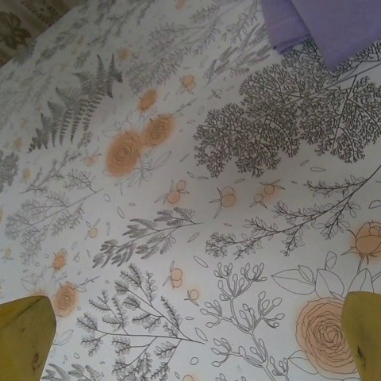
the lilac t-shirt at (343, 24) offset from gripper (L/R) - Right 92 mm.
Camera frame vertical offset sign from the gripper axis for the lilac t-shirt at (343, 24) - Up.
the lilac t-shirt at (343, 24) distance along gripper axis - 146 mm.
